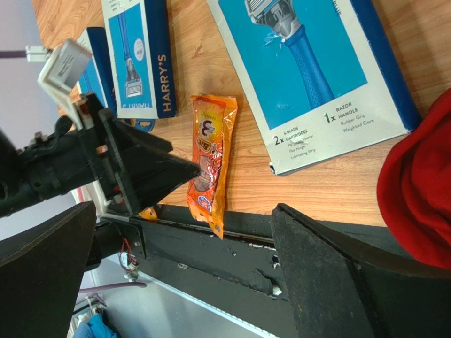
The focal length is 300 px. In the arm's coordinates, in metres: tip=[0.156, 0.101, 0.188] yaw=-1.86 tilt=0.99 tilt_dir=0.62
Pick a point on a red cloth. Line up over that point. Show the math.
Red cloth: pixel (432, 186)
Where the gripper would land: (325, 149)
Gap right in the image: about 0.068 m
Gap up in the image: about -0.012 m
Image right, in the arm's axes = (cos(yaw), sin(yaw)) = (cos(-1.86), sin(-1.86)) = (-0.285, -0.958)
Image up, in the arm's axes = (-sin(yaw), cos(yaw)) = (0.958, -0.285)
Move = gap right * image right + gap up * image up = 0.068 * (-0.285, -0.958) + (-0.012) * (0.958, -0.285) = (-0.031, -0.062) m
Target = tip + move = (0.156, 0.101) + (-0.031, -0.062) = (0.125, 0.039) m
Distance to move = sqrt((-0.031)^2 + (-0.062)^2) = 0.069 m
Lined up before the move (within 0.02 m)? 0.069 >= 0.02, so no
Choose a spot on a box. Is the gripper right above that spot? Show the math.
Box: pixel (328, 94)
Where the gripper would land: (325, 149)
Gap right in the image: about -0.006 m
Gap up in the image: about 0.041 m
Image right, in the arm's axes = (cos(yaw), sin(yaw)) = (cos(-1.86), sin(-1.86)) = (-0.285, -0.958)
Image up, in the arm's axes = (-sin(yaw), cos(yaw)) = (0.958, -0.285)
Move = gap right * image right + gap up * image up = -0.006 * (-0.285, -0.958) + 0.041 * (0.958, -0.285) = (0.041, -0.006) m
Target = tip + move = (0.156, 0.101) + (0.041, -0.006) = (0.197, 0.095) m
Distance to move = sqrt(0.041^2 + (-0.006)^2) = 0.041 m
Lined up (within 0.02 m)? 0.041 >= 0.02, so no
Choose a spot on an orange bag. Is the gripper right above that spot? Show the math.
Orange bag: pixel (215, 108)
Where the gripper would land: (325, 149)
Gap right in the image: about -0.139 m
Gap up in the image: about 0.015 m
Image right, in the arm's axes = (cos(yaw), sin(yaw)) = (cos(-1.86), sin(-1.86)) = (-0.285, -0.958)
Image up, in the arm's axes = (-sin(yaw), cos(yaw)) = (0.958, -0.285)
Move = gap right * image right + gap up * image up = -0.139 * (-0.285, -0.958) + 0.015 * (0.958, -0.285) = (0.054, 0.129) m
Target = tip + move = (0.156, 0.101) + (0.054, 0.129) = (0.210, 0.230) m
Distance to move = sqrt(0.054^2 + 0.129^2) = 0.140 m
Lined up (within 0.02 m)? 0.140 >= 0.02, so no
